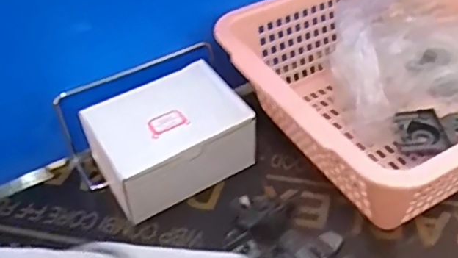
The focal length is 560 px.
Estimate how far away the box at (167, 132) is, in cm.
48.7
